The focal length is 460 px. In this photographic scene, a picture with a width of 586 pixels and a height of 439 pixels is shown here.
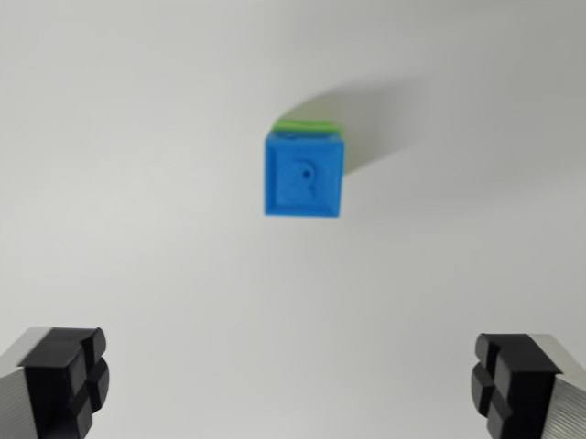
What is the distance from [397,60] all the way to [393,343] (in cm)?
27.3

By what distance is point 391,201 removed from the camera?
43.0 cm

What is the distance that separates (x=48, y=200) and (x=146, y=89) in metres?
0.14

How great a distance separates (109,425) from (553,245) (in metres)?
0.49

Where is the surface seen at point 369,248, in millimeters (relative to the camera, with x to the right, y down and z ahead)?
(67, 26, 444)

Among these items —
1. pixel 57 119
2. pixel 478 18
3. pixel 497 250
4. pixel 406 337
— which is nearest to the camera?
pixel 478 18

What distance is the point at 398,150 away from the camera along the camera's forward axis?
1.367 feet

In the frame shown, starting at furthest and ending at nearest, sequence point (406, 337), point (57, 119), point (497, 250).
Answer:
1. point (406, 337)
2. point (497, 250)
3. point (57, 119)

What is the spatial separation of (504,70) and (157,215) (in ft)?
1.09

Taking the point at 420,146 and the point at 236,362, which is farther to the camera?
the point at 236,362

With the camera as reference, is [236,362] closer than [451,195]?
No

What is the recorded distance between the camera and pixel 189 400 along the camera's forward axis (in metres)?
0.50

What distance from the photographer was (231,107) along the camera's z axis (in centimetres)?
40.7

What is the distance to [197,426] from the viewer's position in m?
0.51

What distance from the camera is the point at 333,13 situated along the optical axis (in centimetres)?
38.4

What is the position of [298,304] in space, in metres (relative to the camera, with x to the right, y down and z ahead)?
(-0.001, 0.083, 0.462)

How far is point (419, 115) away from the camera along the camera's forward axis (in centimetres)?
40.7

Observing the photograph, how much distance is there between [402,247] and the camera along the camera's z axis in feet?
1.46

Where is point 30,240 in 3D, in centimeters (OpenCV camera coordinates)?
(-25.6, 1.9, 44.5)

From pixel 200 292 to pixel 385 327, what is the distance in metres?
0.19

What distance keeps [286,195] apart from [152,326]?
0.784ft

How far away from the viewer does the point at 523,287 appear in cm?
45.4

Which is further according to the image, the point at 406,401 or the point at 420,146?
the point at 406,401
